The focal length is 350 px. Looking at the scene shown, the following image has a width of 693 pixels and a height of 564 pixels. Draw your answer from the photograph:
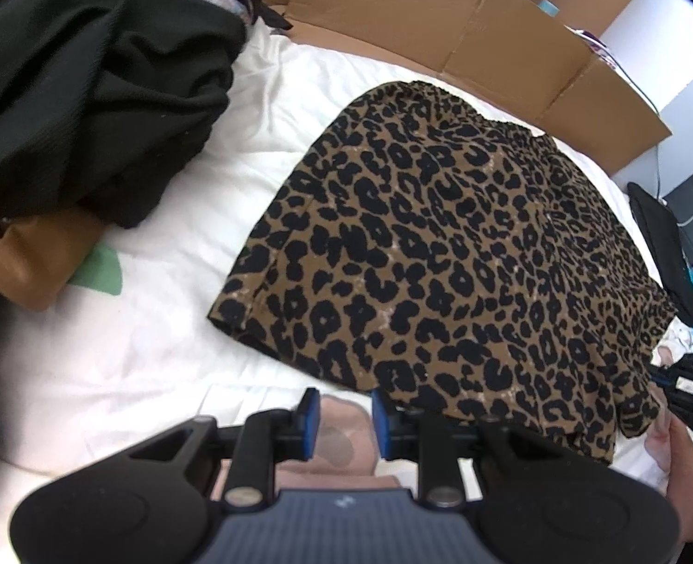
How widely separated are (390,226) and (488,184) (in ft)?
0.411

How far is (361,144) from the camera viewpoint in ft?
0.903

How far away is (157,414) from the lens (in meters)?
0.159

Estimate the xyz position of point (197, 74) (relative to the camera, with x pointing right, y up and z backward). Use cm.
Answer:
(-10.0, 14.3, -18.6)

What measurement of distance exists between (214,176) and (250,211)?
42 millimetres

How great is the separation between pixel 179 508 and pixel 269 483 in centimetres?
2.0

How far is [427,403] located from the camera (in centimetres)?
21.2

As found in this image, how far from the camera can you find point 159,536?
3.9 cm

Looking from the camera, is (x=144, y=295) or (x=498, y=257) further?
(x=498, y=257)

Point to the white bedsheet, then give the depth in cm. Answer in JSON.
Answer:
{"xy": [130, 340], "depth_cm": 16.9}

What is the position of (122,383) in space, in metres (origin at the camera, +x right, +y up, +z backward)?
(-0.127, -0.055, -0.158)

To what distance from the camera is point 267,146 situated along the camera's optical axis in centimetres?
26.5

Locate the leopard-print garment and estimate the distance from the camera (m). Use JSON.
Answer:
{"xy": [455, 265], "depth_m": 0.262}

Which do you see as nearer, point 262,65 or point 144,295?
point 144,295

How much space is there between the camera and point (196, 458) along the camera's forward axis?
6.7cm

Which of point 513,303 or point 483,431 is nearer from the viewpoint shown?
point 483,431

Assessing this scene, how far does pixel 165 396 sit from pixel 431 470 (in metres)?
0.159

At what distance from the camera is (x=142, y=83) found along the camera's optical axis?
16.3 centimetres

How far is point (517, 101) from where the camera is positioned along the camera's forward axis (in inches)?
21.07

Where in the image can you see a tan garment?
[19, 261]
